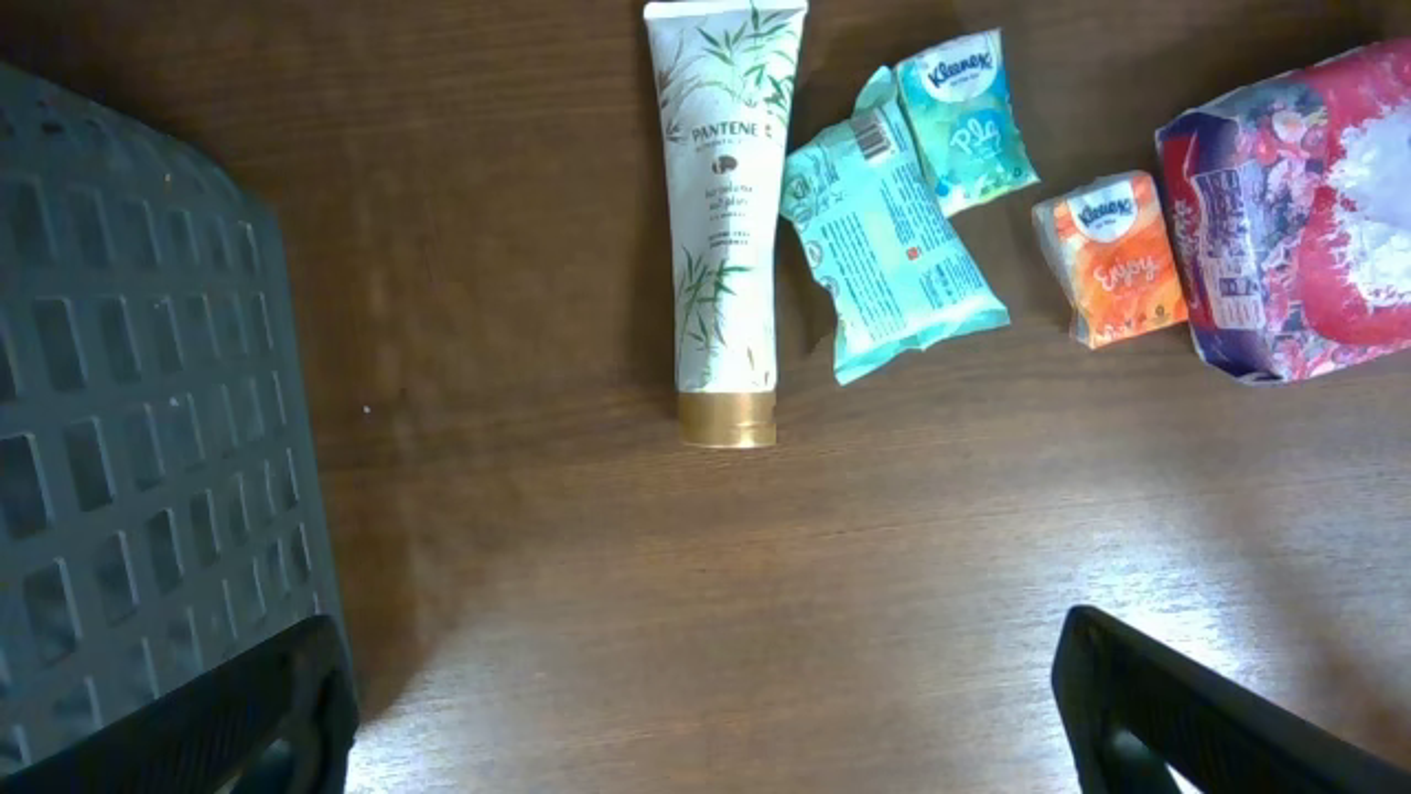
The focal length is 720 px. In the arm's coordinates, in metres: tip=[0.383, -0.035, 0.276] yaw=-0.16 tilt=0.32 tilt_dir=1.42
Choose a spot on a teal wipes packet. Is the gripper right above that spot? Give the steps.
Teal wipes packet: pixel (894, 267)
Where the gripper would land: (707, 404)
Error right in the picture ≈ 0.084 m
Error up in the picture ≈ 0.063 m
Picture right, in the arm's axes = (cos(yaw), sin(yaw)) = (cos(-0.16), sin(-0.16)) = (0.987, -0.159)
Picture up, in the arm's axes = (-sin(yaw), cos(yaw)) = (0.159, 0.987)
Move = error right × picture right + error up × picture up = 0.084 × (0.987, -0.159) + 0.063 × (0.159, 0.987) = (0.093, 0.049) m
New position = tip + move = (0.383, -0.035) + (0.093, 0.049) = (0.476, 0.014) m
Distance to move = √(0.093² + 0.049²) = 0.105 m
Lined up (within 0.02 m)? 0.105 ≥ 0.02, so no
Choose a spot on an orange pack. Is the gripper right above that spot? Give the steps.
Orange pack: pixel (1099, 223)
Where the gripper would land: (707, 404)
Error right in the picture ≈ 0.185 m
Error up in the picture ≈ 0.087 m
Picture right, in the arm's axes = (cos(yaw), sin(yaw)) = (cos(-0.16), sin(-0.16)) = (0.987, -0.159)
Picture up, in the arm's axes = (-sin(yaw), cos(yaw)) = (0.159, 0.987)
Move = error right × picture right + error up × picture up = 0.185 × (0.987, -0.159) + 0.087 × (0.159, 0.987) = (0.196, 0.056) m
New position = tip + move = (0.383, -0.035) + (0.196, 0.056) = (0.579, 0.021) m
Distance to move = √(0.196² + 0.056²) = 0.204 m
Lined up (within 0.02 m)? 0.204 ≥ 0.02, so no
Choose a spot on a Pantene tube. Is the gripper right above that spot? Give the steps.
Pantene tube: pixel (728, 40)
Where the gripper would land: (707, 404)
Error right in the picture ≈ 0.008 m
Error up in the picture ≈ 0.166 m
Picture right, in the arm's axes = (cos(yaw), sin(yaw)) = (cos(-0.16), sin(-0.16)) = (0.987, -0.159)
Picture up, in the arm's axes = (-sin(yaw), cos(yaw)) = (0.159, 0.987)
Move = error right × picture right + error up × picture up = 0.008 × (0.987, -0.159) + 0.166 × (0.159, 0.987) = (0.034, 0.163) m
New position = tip + move = (0.383, -0.035) + (0.034, 0.163) = (0.417, 0.128) m
Distance to move = √(0.034² + 0.163²) = 0.167 m
Lined up (within 0.02 m)? 0.167 ≥ 0.02, so no
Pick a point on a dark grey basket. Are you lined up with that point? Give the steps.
Dark grey basket: pixel (164, 530)
Where the gripper would land: (707, 404)
Error right in the picture ≈ -0.185 m
Error up in the picture ≈ -0.033 m
Picture right, in the arm's axes = (cos(yaw), sin(yaw)) = (cos(-0.16), sin(-0.16)) = (0.987, -0.159)
Picture up, in the arm's axes = (-sin(yaw), cos(yaw)) = (0.159, 0.987)
Move = error right × picture right + error up × picture up = -0.185 × (0.987, -0.159) + (-0.033) × (0.159, 0.987) = (-0.188, -0.003) m
New position = tip + move = (0.383, -0.035) + (-0.188, -0.003) = (0.195, -0.038) m
Distance to move = √((-0.188)² + (-0.003)²) = 0.188 m
Lined up (within 0.02 m)? 0.188 ≥ 0.02, so no
